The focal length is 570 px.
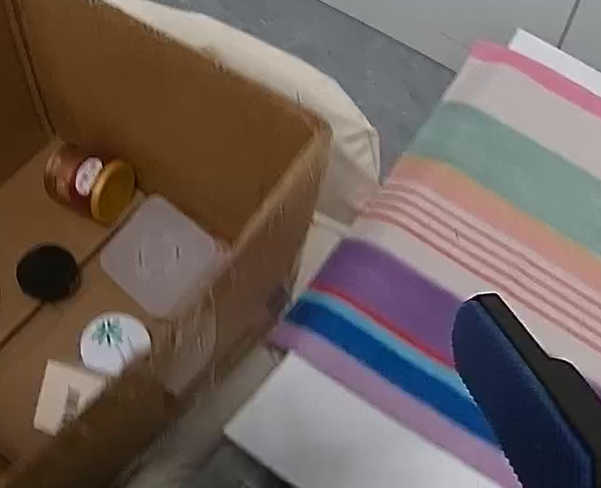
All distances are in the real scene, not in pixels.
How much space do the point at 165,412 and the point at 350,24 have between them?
1110mm

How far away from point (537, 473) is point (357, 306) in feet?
1.14

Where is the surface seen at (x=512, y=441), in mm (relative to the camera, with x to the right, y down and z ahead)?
(38, 36, 93)

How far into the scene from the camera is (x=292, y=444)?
380 mm

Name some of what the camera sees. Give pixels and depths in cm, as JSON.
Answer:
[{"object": "small white carton", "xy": [61, 394], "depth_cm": 36.2}, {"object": "striped cloth", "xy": [580, 231], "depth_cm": 47.4}, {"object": "gold lid", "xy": [112, 192], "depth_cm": 45.8}, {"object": "white round tin", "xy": [114, 340], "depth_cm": 42.4}, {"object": "black round disc", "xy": [48, 269], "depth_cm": 44.9}, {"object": "pale square lid", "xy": [158, 255], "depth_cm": 44.0}]

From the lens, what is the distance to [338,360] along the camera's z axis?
0.41 meters

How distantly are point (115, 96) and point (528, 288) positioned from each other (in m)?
0.36

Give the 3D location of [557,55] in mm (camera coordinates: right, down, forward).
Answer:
(301, -199, 582)

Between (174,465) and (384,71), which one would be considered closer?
(174,465)

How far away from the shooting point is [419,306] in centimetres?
43.5

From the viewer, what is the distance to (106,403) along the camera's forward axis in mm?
226

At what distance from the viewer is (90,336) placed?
1.386ft

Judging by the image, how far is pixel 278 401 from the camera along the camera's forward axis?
395 millimetres

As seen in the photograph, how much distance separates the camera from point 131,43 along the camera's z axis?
0.34m

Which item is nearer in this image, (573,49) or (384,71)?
(573,49)

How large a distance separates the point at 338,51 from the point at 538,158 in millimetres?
777

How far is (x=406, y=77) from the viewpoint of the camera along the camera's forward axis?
3.819 ft

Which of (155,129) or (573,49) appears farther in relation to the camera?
(573,49)
